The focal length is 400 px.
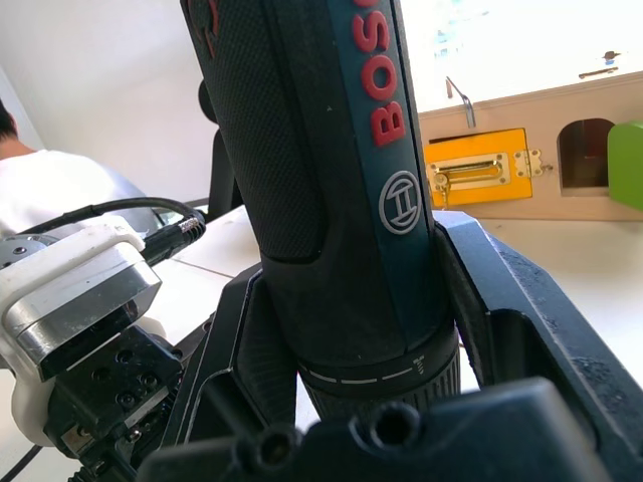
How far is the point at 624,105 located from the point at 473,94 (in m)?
0.114

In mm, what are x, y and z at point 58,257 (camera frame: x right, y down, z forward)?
(-77, 6, 114)

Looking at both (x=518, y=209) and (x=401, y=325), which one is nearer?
(x=401, y=325)

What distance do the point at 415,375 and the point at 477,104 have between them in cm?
31.9

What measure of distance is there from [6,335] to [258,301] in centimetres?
8.0

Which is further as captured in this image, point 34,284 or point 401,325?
point 34,284

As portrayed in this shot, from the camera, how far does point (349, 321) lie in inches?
2.78

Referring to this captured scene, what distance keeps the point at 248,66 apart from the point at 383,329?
49mm

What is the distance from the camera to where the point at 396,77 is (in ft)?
0.204

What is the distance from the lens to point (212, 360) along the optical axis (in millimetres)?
64

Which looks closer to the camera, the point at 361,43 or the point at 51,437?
the point at 361,43

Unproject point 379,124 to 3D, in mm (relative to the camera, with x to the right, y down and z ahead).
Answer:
(9, -18, 61)

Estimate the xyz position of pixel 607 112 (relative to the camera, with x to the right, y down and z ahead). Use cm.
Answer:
(22.3, -9.8, 30.3)

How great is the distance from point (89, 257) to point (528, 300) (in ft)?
0.387

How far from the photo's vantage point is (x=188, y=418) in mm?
58

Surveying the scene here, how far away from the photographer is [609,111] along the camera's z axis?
0.993 ft

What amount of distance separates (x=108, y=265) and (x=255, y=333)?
0.073 meters

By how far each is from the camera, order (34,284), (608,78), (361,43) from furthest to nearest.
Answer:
(608,78), (34,284), (361,43)

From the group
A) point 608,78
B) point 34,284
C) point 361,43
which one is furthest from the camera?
point 608,78

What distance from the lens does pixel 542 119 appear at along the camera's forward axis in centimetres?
32.4

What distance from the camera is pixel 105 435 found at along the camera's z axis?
0.127m

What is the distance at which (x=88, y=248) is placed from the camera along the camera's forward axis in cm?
11.9

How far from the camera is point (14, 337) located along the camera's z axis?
4.09 inches
